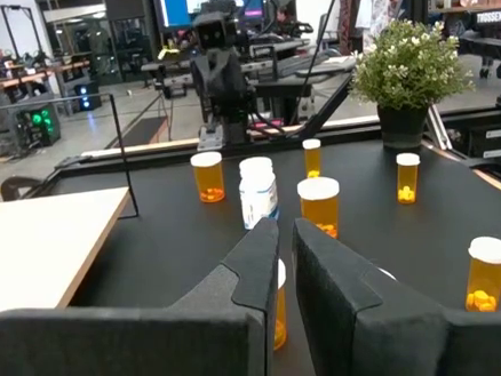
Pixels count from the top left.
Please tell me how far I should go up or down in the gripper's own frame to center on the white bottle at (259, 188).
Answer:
Shift 112 millimetres down.
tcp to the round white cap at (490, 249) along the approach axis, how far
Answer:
146 millimetres forward.
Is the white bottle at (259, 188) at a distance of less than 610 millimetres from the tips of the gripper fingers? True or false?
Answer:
true
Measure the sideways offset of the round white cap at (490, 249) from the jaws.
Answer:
My estimate is 173 millimetres to the right.
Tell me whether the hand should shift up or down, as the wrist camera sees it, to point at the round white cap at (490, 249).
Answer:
Down.
